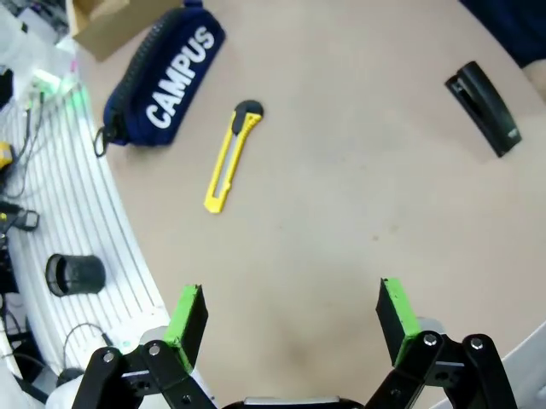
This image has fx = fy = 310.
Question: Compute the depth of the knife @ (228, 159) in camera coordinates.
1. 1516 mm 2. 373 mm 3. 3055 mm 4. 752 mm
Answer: 2

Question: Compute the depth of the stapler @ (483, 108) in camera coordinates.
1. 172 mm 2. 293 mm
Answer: 2

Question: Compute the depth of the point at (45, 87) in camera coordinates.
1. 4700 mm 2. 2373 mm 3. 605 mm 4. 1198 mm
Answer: 3

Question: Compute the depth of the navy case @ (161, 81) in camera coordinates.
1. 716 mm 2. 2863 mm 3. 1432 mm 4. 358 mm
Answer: 4

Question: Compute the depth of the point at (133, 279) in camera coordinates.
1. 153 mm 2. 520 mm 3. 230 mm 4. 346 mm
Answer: 2

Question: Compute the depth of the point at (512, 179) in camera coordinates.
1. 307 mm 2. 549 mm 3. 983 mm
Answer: 1

